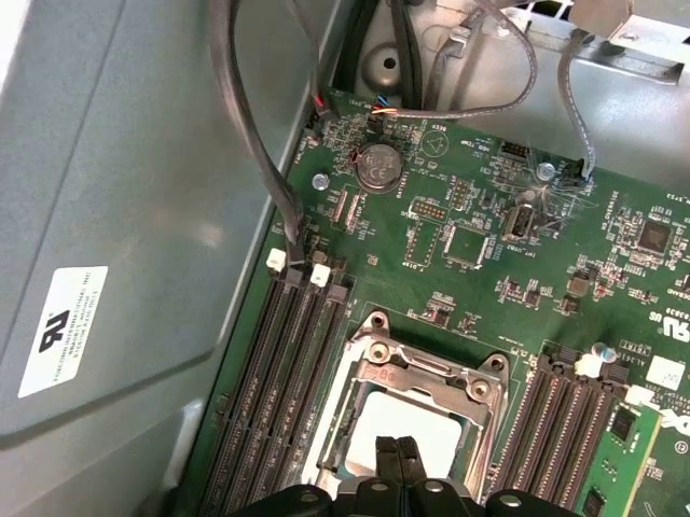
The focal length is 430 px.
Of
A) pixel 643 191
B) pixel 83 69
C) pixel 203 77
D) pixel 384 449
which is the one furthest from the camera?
pixel 643 191

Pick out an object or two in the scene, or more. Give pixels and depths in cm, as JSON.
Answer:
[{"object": "cpu cover", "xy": [426, 373], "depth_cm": 18.0}, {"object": "green motherboard", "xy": [373, 264], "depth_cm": 18.7}]

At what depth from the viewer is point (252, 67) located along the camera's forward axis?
0.14 meters

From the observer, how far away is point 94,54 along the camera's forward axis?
80 millimetres

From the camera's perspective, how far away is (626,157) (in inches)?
7.76

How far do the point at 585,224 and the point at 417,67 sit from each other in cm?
10.5

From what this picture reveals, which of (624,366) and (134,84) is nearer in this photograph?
(134,84)

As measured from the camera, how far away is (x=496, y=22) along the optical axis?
19.5 centimetres

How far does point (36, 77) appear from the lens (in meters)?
0.07

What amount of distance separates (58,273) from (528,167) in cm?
17.1

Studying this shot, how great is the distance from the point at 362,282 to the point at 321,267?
0.02m

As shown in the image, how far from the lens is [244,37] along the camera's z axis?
0.424 ft

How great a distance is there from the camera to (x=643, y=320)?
17.8 cm

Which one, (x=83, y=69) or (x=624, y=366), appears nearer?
(x=83, y=69)

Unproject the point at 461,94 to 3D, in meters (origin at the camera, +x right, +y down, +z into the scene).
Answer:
(0.056, -0.082, 0.205)

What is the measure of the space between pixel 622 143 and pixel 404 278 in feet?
0.40

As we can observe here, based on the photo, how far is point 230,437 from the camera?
196 mm

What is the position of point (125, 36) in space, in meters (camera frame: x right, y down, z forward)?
(-0.044, -0.046, 0.084)
